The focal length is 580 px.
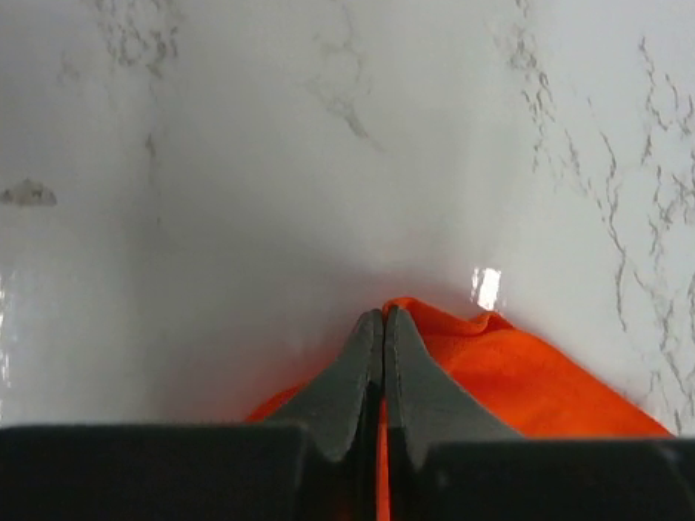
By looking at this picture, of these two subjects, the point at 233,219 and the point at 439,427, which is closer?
the point at 439,427

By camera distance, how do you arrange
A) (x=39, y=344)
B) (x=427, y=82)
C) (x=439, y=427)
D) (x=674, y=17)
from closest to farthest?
(x=439, y=427) → (x=39, y=344) → (x=427, y=82) → (x=674, y=17)

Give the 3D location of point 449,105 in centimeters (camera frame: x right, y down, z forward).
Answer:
(2.8, -4.2, 15.7)

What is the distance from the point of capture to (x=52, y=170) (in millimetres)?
127

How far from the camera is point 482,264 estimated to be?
17.1 cm

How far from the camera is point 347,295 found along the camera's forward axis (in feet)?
0.516

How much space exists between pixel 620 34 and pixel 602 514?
18.0cm

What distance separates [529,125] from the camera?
6.59 inches

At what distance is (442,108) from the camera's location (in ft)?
0.512

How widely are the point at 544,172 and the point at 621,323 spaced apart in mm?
66

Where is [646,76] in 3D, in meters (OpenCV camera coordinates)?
(0.097, -0.060, 0.180)

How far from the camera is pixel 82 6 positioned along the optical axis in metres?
0.123

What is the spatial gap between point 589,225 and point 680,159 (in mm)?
45

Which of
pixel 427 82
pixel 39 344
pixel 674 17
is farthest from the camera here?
pixel 674 17

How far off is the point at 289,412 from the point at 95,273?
72 millimetres

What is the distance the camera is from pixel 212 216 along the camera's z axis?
141 mm

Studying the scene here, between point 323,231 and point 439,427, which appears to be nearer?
point 439,427

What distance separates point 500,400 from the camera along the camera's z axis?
0.579 feet

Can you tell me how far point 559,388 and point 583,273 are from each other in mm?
39

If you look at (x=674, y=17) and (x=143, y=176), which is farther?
(x=674, y=17)

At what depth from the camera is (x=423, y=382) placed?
95 mm

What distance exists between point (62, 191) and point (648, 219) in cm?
17.7

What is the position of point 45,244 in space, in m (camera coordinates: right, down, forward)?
(-0.065, -0.003, 0.129)
